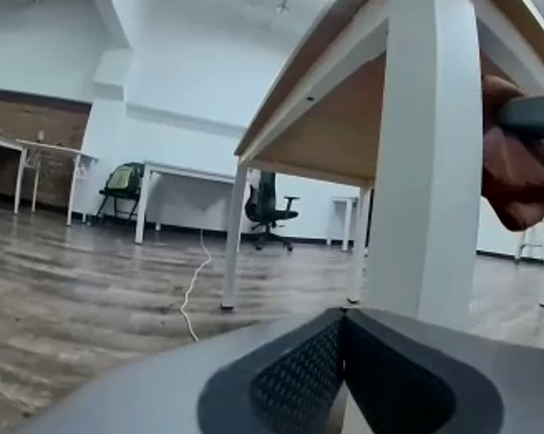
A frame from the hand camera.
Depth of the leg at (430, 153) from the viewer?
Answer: Approximately 10.7 centimetres.
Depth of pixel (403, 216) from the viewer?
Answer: Approximately 12.5 centimetres.
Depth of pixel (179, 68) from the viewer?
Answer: Approximately 293.7 centimetres.
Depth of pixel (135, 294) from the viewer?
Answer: Approximately 118.6 centimetres.
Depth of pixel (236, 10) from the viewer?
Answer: Approximately 287.5 centimetres.
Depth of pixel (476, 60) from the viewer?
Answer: Approximately 10.7 centimetres.
